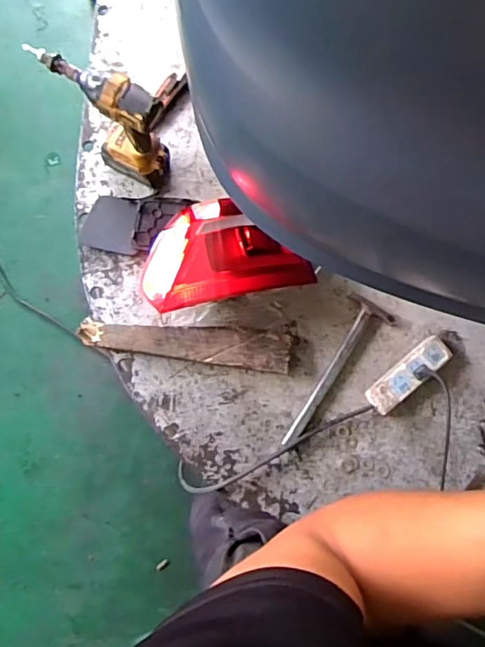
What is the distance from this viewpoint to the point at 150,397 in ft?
3.087

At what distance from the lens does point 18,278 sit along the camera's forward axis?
4.861 feet

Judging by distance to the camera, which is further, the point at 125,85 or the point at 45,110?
the point at 45,110

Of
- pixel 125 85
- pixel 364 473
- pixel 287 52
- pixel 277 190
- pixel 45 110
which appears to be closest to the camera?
pixel 287 52

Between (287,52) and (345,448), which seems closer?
(287,52)

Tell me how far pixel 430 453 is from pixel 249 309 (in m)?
0.421

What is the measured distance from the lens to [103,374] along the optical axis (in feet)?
4.610

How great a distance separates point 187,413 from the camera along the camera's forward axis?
0.939 m

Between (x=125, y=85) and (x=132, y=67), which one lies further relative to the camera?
(x=132, y=67)

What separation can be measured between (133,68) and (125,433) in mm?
944

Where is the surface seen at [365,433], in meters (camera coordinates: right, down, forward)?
(0.223, 0.199, 0.943)

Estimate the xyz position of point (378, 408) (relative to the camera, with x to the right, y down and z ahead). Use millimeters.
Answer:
(243, 151, 924)

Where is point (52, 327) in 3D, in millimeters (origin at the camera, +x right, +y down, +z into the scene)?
(-559, 11, 1528)

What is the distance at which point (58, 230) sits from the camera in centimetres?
151.8

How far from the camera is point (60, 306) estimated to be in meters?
1.525

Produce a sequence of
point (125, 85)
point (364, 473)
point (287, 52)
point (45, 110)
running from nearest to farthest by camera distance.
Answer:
1. point (287, 52)
2. point (125, 85)
3. point (364, 473)
4. point (45, 110)

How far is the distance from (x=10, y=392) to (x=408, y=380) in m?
1.053

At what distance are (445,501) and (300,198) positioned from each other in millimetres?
266

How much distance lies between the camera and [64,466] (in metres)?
1.466

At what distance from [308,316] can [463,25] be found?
729mm

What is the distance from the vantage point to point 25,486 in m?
1.476

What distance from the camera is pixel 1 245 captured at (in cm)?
146.2

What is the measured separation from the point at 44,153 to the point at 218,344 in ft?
3.078
